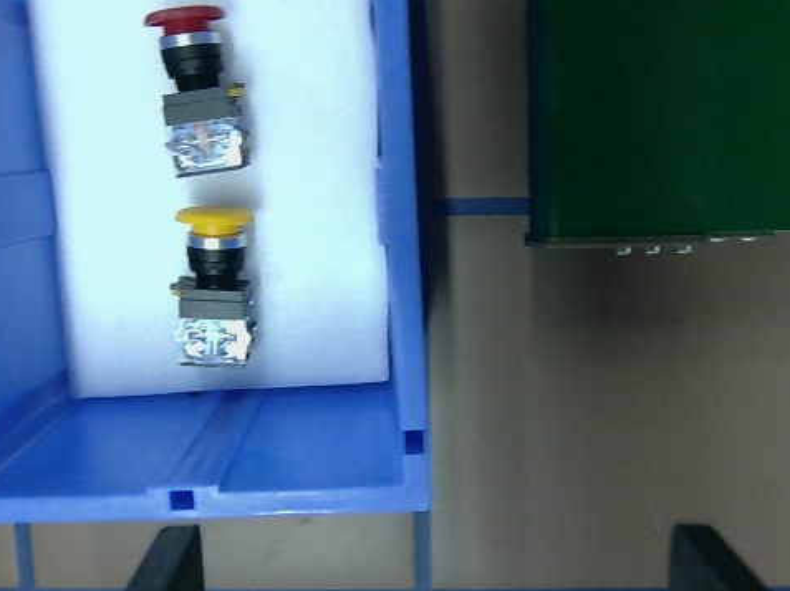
Operator: Before approaching the red cap at <192, 17>, how far must I move horizontally and vertically to be lined up?
(A) left: 10.7 centimeters and down: 15.3 centimeters
(B) left: 10.7 centimeters and up: 15.3 centimeters
(C) right: 10.7 centimeters and up: 15.3 centimeters
(D) right: 10.7 centimeters and down: 15.3 centimeters
Robot: (B) left: 10.7 centimeters and up: 15.3 centimeters
Operator: What's the camera depth reading for the red cap at <192, 17>?
(A) 37.3 centimeters
(B) 23.3 centimeters
Robot: (A) 37.3 centimeters
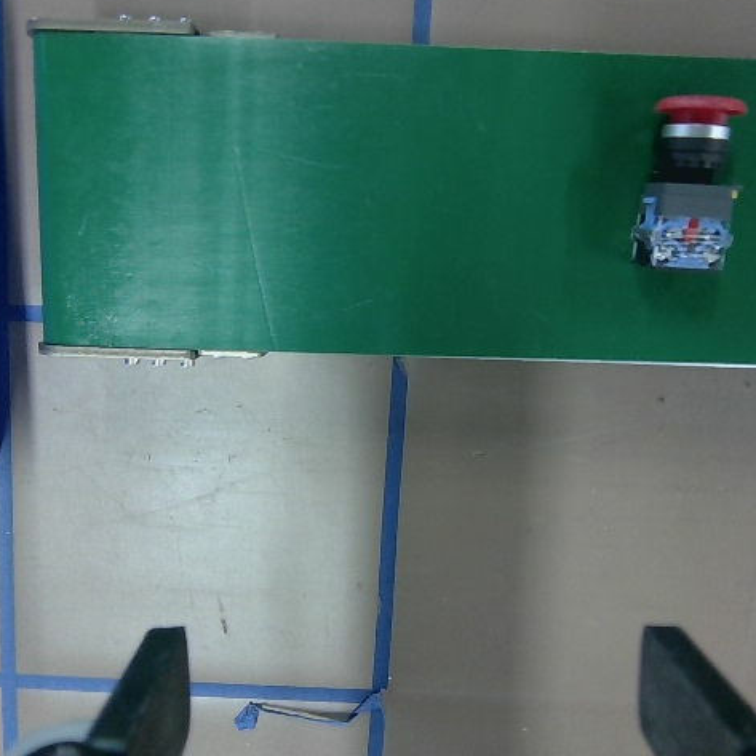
Operator: Before approaching the red cap at <708, 109>, how far must I move horizontally and vertically to be lined up?
(A) left: 14.6 centimeters and down: 15.9 centimeters
(B) right: 14.6 centimeters and up: 15.9 centimeters
(C) left: 14.6 centimeters and up: 15.9 centimeters
(D) right: 14.6 centimeters and down: 15.9 centimeters
Robot: (B) right: 14.6 centimeters and up: 15.9 centimeters
Operator: What's the camera depth reading for the red cap at <708, 109>?
(A) 34.3 centimeters
(B) 22.6 centimeters
Robot: (A) 34.3 centimeters
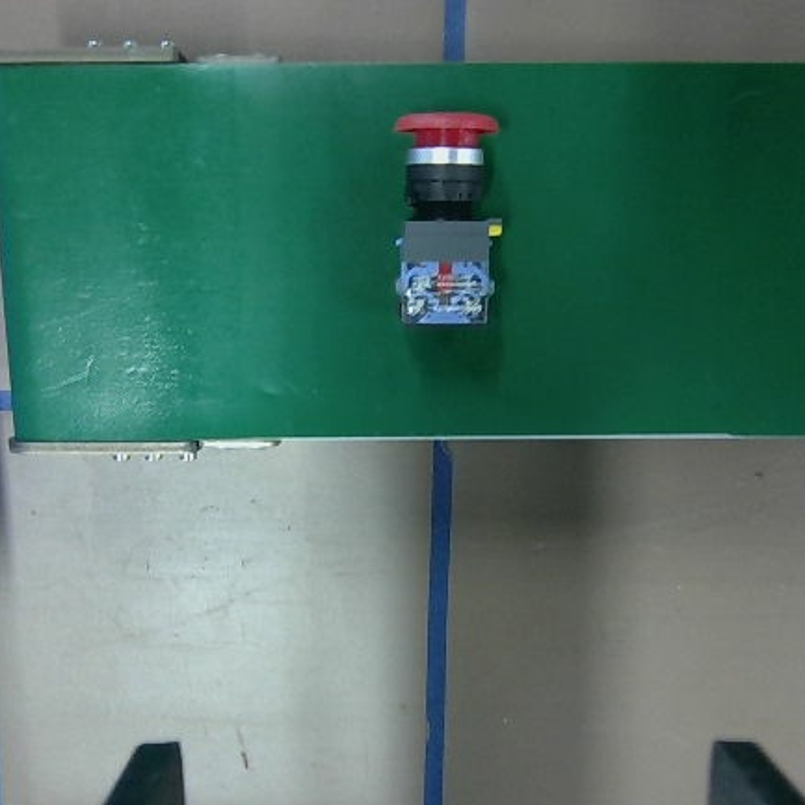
Operator: What's the camera depth reading for the red cap at <439, 129>?
(A) 33.7 centimeters
(B) 22.6 centimeters
Robot: (A) 33.7 centimeters
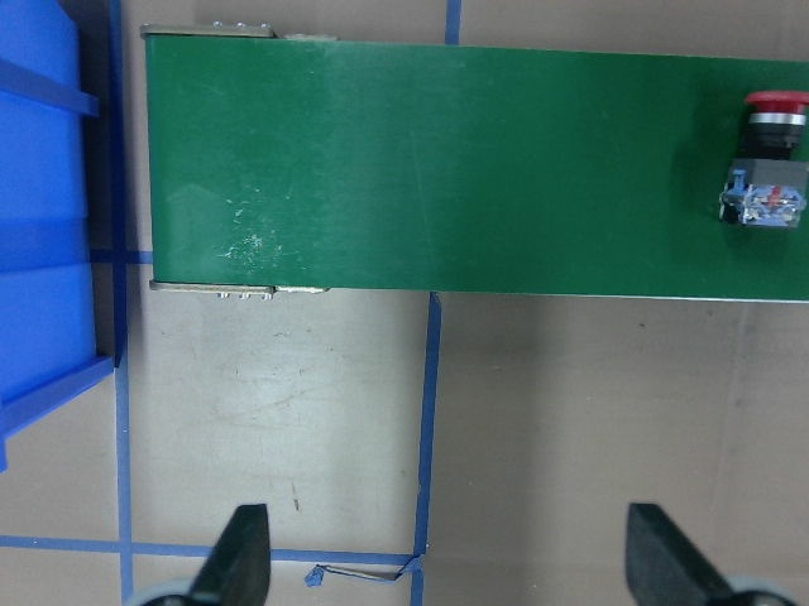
Operator: What's the camera depth reading for the red cap at <779, 101>?
(A) 34.9 centimeters
(B) 68.5 centimeters
Robot: (A) 34.9 centimeters
